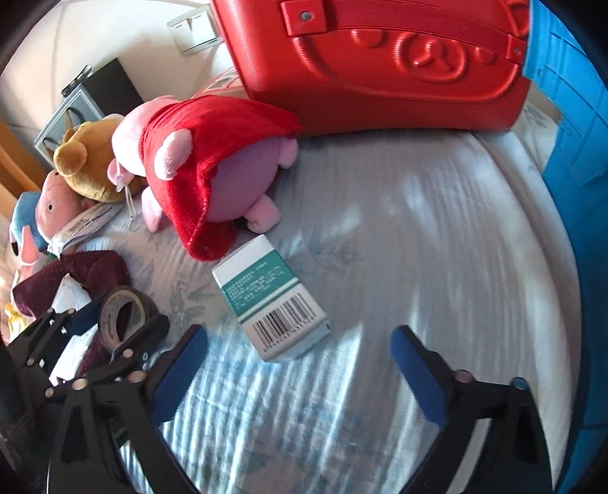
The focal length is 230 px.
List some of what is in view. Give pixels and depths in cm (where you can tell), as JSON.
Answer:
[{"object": "red hard case", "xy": [380, 57]}, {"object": "blue crate", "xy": [570, 114]}, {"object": "tape roll", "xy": [122, 315], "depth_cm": 13.3}]

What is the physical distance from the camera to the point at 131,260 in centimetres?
15.8

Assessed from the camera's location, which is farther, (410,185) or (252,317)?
(410,185)

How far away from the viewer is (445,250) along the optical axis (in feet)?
0.368

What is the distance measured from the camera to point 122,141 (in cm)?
13.0

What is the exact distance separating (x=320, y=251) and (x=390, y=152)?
9.3 cm

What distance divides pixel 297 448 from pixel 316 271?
0.309 feet

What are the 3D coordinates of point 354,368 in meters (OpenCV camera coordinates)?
(0.026, 0.051, 0.099)

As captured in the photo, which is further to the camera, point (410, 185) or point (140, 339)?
point (410, 185)

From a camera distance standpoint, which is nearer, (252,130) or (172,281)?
(252,130)

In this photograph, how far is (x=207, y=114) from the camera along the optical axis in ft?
0.322

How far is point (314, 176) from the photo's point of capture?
154mm

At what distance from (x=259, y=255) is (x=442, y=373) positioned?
96 mm

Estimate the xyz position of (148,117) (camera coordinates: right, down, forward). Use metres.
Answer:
(-0.112, -0.105, 0.124)

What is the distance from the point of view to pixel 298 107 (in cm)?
14.0

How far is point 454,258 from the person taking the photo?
4.29 inches

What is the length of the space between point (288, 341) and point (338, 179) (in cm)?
10.6

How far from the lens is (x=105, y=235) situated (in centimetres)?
18.1
